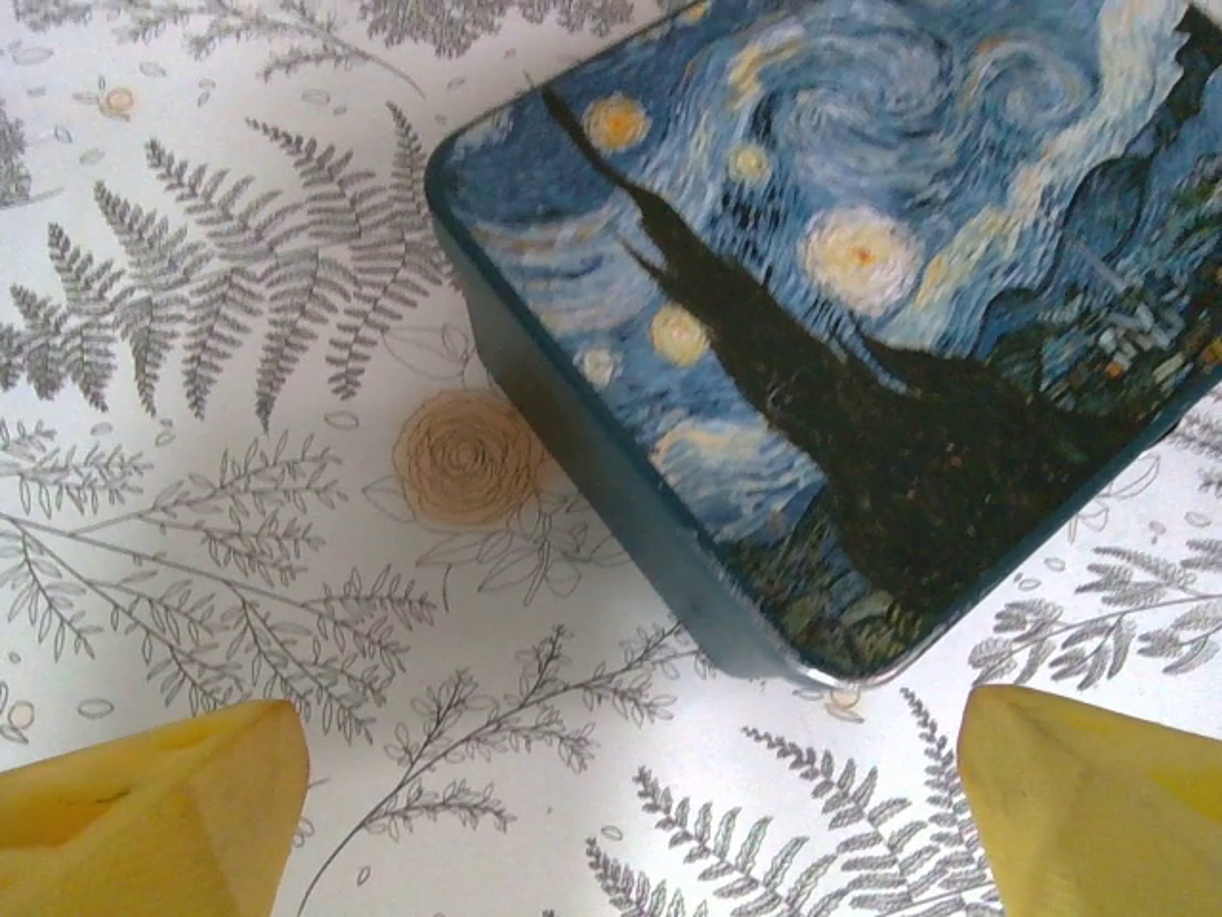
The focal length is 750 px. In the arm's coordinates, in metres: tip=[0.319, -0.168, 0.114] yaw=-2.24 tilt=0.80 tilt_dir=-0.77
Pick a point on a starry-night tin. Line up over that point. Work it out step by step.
Starry-night tin: pixel (842, 285)
Spot straight below the gripper: (592, 731)
Error right in the image ≈ 0.044 m
Error up in the image ≈ 0.078 m
Image right, in the arm's axes = (cos(yaw), sin(yaw)) = (cos(-2.24), sin(-2.24)) = (-0.620, -0.784)
Image up, in the arm's axes = (-sin(yaw), cos(yaw)) = (0.784, -0.620)
Move = error right × image right + error up × image up = 0.044 × (-0.620, -0.784) + 0.078 × (0.784, -0.620) = (0.034, -0.083) m
Target = tip + move = (0.319, -0.168) + (0.034, -0.083) = (0.353, -0.251) m
Length of the move = √(0.034² + (-0.083)²) = 0.090 m
Already lined up (within 0.02 m)? 0.090 ≥ 0.02, so no
